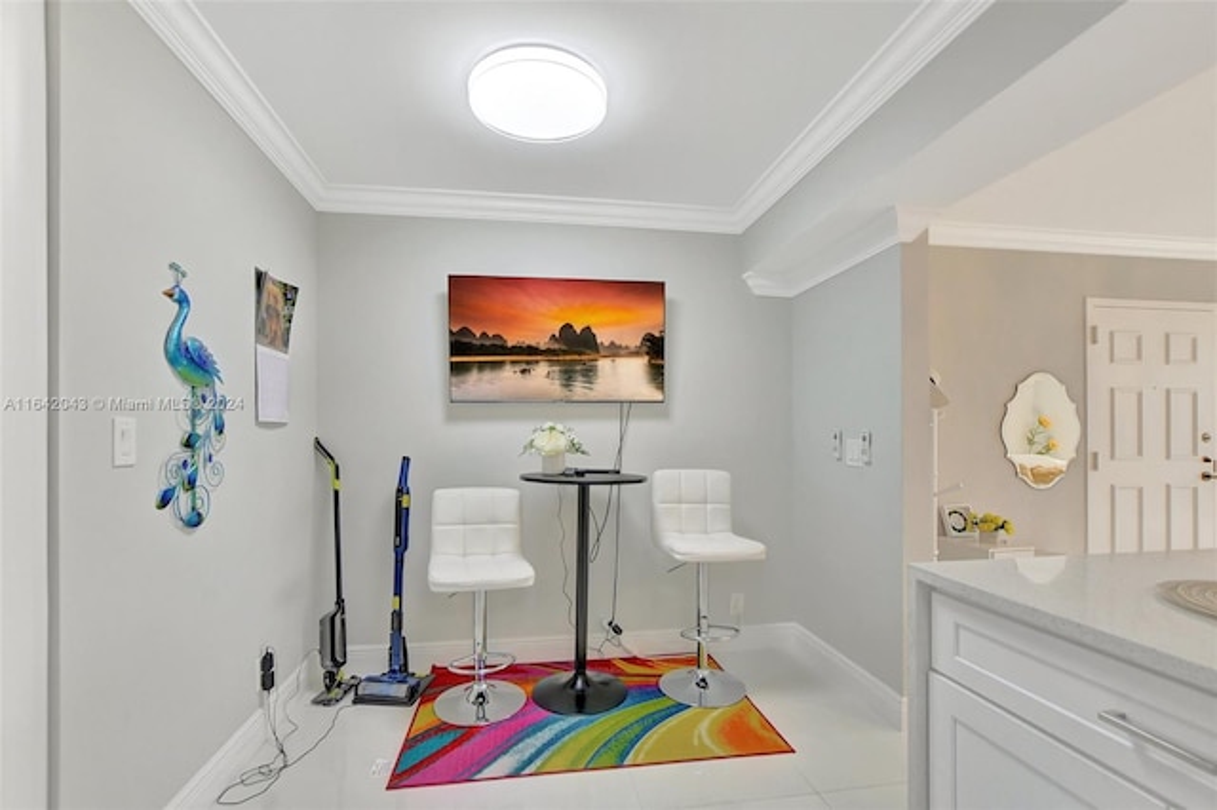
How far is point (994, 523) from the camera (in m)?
3.305
